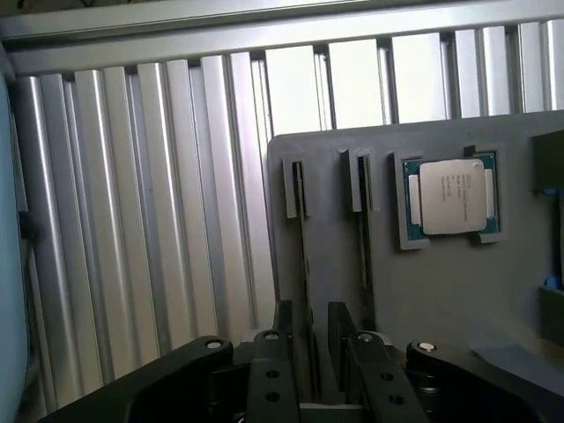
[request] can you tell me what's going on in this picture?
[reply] a black gripper reaches over a plate holding a few computer parts, which sits on a ridged metal surface.
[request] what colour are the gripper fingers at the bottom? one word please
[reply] black
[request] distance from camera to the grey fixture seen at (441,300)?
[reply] Around 21.6 centimeters.
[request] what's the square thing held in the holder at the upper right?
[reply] it's a computer processor with a metal lid.
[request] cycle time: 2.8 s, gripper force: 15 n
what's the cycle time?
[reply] 2.8 s
